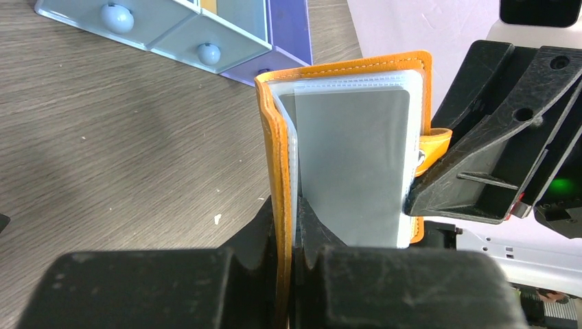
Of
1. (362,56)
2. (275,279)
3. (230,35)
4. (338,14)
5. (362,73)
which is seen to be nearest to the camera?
(275,279)

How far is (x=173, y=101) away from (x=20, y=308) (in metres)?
0.26

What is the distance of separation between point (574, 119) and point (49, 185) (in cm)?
31.4

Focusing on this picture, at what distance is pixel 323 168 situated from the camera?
14.0 centimetres

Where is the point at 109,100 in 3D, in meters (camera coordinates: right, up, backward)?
(-0.136, 0.048, -0.220)

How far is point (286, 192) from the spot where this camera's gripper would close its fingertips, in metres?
0.06

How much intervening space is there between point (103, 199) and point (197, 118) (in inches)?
4.29

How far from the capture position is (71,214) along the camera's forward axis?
0.19 m

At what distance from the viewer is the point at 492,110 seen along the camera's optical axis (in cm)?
17.1

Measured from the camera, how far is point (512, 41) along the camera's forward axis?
18.8 centimetres

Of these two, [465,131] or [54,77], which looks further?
[54,77]

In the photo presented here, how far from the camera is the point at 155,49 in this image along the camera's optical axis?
249mm

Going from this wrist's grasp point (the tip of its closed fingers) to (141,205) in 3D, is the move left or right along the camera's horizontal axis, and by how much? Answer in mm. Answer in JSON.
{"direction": "left", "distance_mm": 113}

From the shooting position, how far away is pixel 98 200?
8.10 inches

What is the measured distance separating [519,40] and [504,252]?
1.109 ft

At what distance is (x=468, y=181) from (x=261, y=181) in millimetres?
225

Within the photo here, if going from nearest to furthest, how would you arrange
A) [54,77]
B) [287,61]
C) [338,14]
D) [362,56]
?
[54,77] → [287,61] → [338,14] → [362,56]

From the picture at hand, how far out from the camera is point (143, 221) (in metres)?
0.23

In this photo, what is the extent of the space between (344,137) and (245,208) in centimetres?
20.8

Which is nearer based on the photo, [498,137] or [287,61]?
[498,137]

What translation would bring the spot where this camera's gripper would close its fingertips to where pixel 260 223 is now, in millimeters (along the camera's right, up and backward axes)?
(-7, -2, 47)

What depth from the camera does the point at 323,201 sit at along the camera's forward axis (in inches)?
5.81

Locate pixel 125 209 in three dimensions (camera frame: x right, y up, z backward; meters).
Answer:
(-0.123, -0.033, -0.219)

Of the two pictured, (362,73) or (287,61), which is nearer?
(362,73)

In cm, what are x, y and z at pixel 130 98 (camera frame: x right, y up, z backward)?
(-12.7, 5.3, -23.2)

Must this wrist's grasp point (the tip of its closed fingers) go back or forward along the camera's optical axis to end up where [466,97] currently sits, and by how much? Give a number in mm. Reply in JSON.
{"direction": "forward", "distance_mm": 22}

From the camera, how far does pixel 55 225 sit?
0.18m
